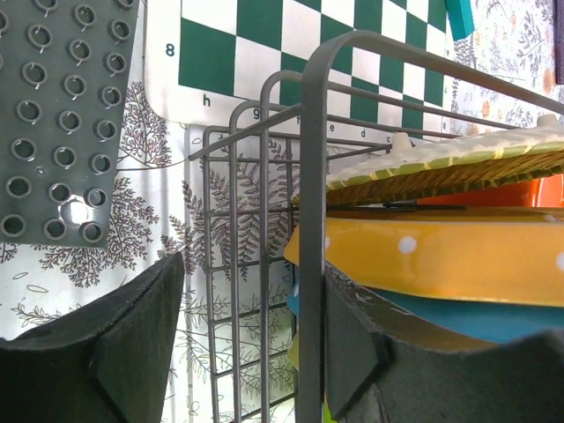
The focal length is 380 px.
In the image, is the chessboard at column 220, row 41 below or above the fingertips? above
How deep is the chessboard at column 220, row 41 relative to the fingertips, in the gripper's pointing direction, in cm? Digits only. 13.9
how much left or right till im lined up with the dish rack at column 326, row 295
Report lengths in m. right: 0.026
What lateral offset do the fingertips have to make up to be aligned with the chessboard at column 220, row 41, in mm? left: 15
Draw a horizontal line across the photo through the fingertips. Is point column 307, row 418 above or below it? below
